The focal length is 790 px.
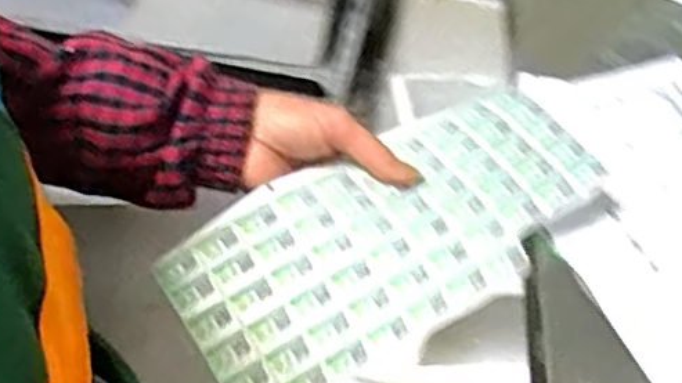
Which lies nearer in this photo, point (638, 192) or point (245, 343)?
point (245, 343)

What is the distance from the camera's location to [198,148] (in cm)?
48.6

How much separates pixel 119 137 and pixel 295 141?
0.107m

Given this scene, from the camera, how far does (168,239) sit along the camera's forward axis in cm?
145.6

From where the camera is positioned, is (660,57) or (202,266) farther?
(660,57)

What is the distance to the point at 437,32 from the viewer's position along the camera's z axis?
1438 millimetres

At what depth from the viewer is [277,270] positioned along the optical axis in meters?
0.469

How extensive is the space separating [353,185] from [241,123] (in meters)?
0.081

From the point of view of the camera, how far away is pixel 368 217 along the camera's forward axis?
494 mm

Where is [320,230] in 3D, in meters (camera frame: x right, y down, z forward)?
(-0.013, 0.024, 0.485)

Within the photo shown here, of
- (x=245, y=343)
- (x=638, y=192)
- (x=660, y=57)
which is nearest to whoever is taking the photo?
(x=245, y=343)

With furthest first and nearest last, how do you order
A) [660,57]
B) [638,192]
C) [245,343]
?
[660,57] > [638,192] > [245,343]

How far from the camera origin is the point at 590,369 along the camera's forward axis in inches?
18.34

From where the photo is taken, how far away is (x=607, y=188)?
0.562m

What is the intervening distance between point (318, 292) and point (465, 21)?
995 millimetres

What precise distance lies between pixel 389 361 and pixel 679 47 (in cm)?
66.8

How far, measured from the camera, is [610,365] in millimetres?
473

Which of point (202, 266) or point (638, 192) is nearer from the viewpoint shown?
point (202, 266)

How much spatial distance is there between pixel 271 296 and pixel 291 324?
0.78 inches

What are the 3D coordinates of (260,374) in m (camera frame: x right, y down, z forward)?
(-0.047, 0.106, 0.450)

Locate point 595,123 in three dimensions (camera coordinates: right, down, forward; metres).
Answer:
(0.189, -0.049, 0.611)

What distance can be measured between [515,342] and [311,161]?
703 mm

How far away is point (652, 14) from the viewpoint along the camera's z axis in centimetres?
72.1
